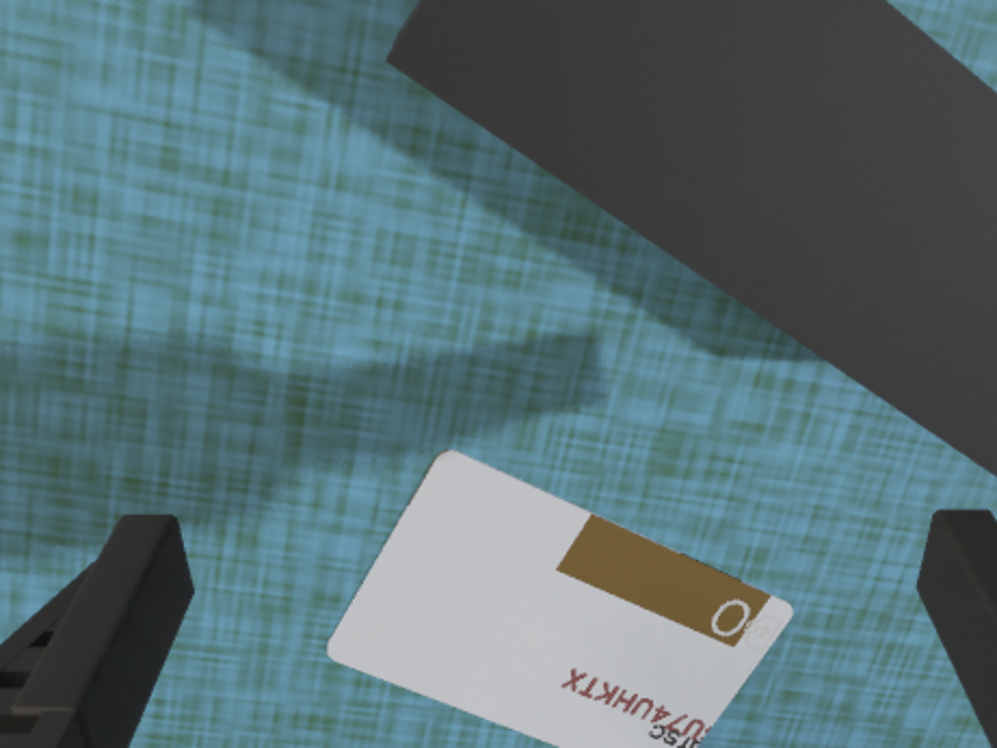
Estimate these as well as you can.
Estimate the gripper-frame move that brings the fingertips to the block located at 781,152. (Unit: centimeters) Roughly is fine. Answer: right: 3 / up: 5 / forward: 2
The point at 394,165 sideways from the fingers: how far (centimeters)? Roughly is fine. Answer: left: 3
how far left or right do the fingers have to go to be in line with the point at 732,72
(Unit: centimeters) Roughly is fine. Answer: right: 2
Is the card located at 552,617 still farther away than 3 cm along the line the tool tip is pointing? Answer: yes
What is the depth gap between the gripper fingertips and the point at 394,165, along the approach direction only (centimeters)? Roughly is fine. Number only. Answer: 6
